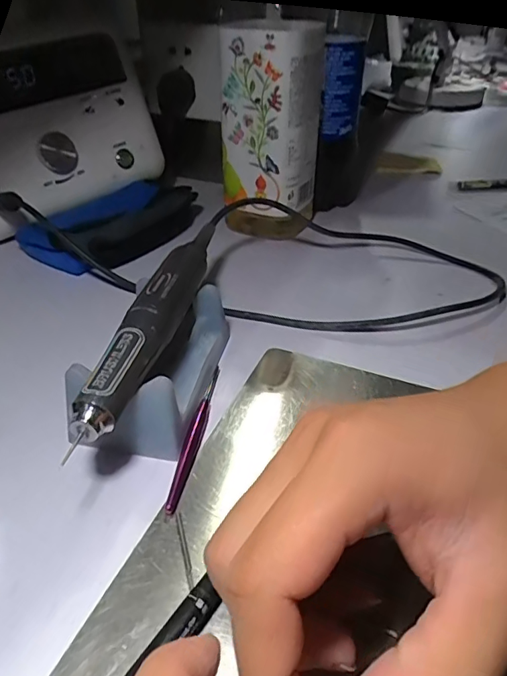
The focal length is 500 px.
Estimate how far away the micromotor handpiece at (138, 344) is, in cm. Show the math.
Opposite edges: (213, 224), (62, 463)
True size ~ 15.5 cm
Size in pixels = sqrt((213 - 62)**2 + (463 - 224)**2) = 283 px
Depth = focal length * true size / size in pixels = 500 * 15.5 / 283 = 27.4 cm
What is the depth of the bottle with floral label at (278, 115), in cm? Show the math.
Opposite edges: (271, 20), (271, 238)
True size ~ 19.2 cm
Size in pixels = 238 - 20 = 218 px
Depth = focal length * true size / size in pixels = 500 * 19.2 / 218 = 44.0 cm
